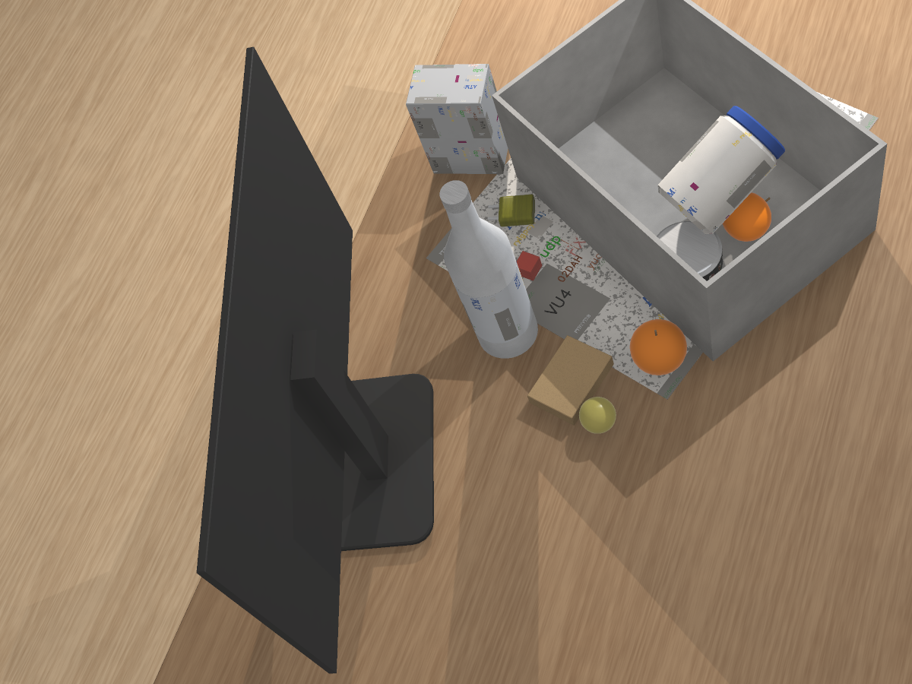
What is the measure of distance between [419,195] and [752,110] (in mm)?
449

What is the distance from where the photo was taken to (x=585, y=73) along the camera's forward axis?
154.8cm

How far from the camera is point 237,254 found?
111.4cm

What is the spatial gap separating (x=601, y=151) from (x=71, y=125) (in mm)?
1810

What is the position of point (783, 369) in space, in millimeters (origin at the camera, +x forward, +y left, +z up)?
(1404, -379, -32)

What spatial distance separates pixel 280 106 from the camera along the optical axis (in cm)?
129.2

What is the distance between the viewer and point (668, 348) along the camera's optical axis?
4.550 ft

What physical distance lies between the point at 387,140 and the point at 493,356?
52.70 inches

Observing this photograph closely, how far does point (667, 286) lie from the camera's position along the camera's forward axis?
138.8cm

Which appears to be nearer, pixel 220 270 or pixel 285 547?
pixel 285 547

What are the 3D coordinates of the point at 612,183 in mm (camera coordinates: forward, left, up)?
(1576, -204, 206)

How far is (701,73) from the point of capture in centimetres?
156.5

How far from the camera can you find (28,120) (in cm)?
302.6

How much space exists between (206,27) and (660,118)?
176.1 centimetres

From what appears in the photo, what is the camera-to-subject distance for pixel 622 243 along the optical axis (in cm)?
142.2

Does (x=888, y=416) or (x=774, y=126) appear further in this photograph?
(x=774, y=126)
